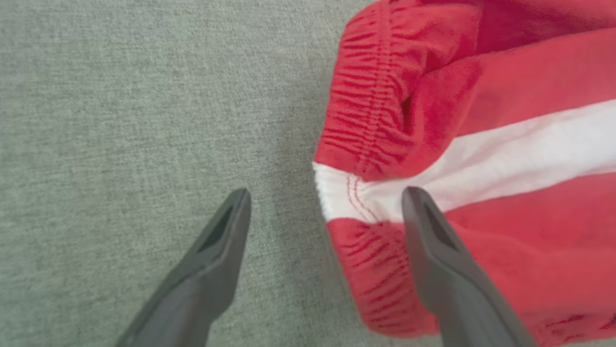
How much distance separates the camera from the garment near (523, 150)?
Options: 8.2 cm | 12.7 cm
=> 12.7 cm
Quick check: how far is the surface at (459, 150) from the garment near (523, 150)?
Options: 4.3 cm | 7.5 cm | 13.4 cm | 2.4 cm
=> 2.4 cm
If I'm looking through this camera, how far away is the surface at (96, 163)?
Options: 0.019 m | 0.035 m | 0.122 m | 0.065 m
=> 0.122 m
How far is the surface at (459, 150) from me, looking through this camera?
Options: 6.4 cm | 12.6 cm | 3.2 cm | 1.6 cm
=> 12.6 cm
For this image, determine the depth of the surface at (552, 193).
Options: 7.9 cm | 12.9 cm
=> 12.9 cm
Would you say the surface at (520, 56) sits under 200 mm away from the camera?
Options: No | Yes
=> Yes
